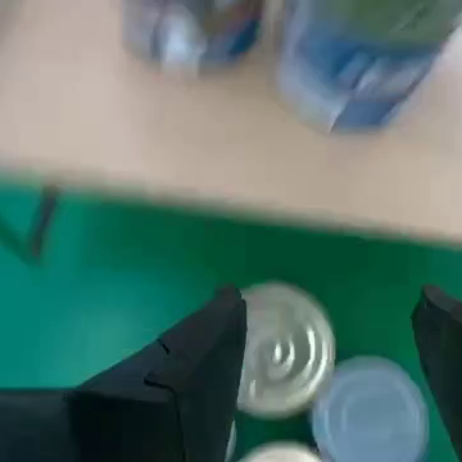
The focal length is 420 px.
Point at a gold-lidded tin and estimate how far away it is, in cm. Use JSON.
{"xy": [280, 353], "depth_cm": 29.1}
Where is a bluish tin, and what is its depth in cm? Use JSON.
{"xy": [367, 404], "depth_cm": 29.5}
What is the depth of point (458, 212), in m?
0.231
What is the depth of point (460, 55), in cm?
28.0
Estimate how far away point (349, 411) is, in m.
0.292
